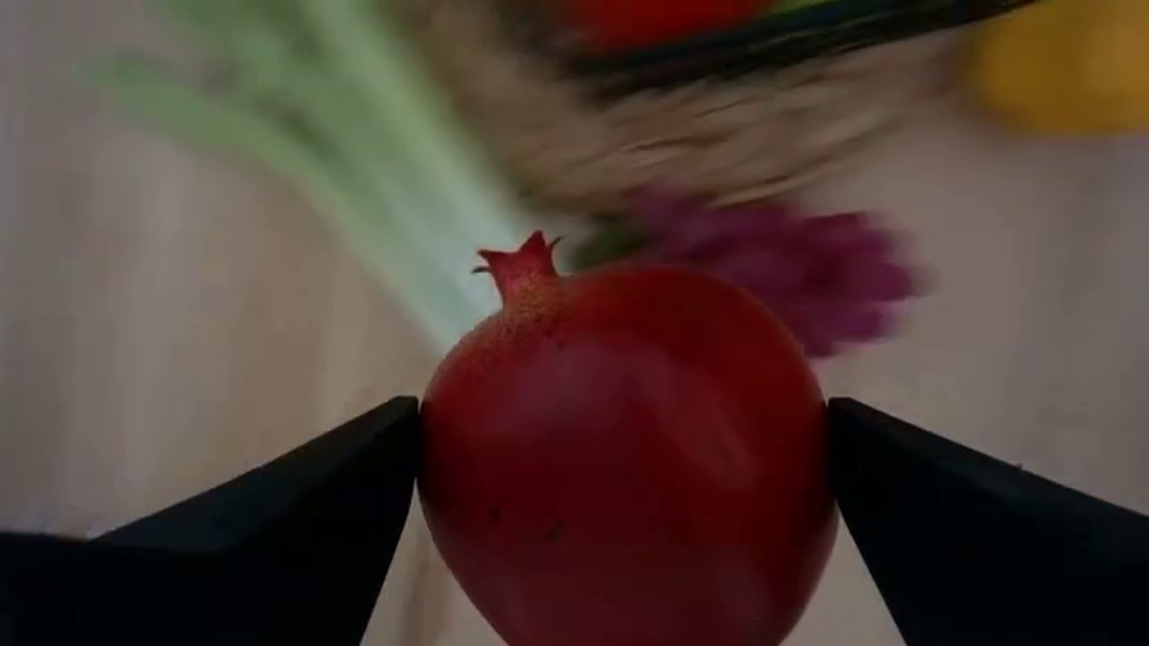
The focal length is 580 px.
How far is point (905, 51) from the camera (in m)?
0.243
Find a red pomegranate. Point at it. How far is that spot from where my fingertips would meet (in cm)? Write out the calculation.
Where the fingertips would meet: at (633, 430), depth ≈ 11.0 cm
Red pomegranate: at (629, 449), depth ≈ 8.2 cm
Forward = object depth − fingertip depth = 8.2 − 11.0 = -2.8 cm
Right of the fingertips ≈ -0.3 cm
Down from the fingertips ≈ -0.2 cm
Total distance = √(forward² + right² + down²) = √((-2.8)² + (-0.3)² + (-0.2)²) = 2.8 cm
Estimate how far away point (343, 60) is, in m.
0.217
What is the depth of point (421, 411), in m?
0.102
